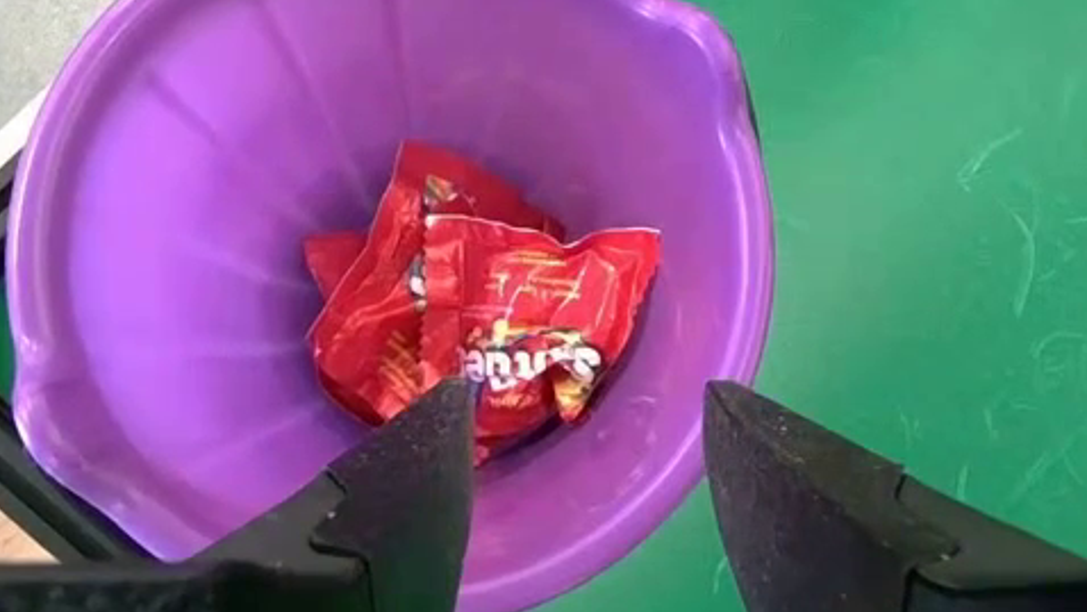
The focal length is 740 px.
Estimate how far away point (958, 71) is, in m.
0.330
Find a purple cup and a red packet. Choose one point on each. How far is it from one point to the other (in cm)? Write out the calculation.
Purple cup: at (374, 17), depth ≈ 20.3 cm
Red packet: at (535, 299), depth ≈ 22.2 cm
Gap in the image plane ≈ 9.0 cm
Depth gap = 22.2 − 20.3 = 1.9 cm
Straight-line distance = √(gap in the image plane² + depth gap²) = √(9.0² + 1.9²) = 9.2 cm
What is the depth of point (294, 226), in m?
0.268
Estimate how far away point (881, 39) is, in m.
0.329
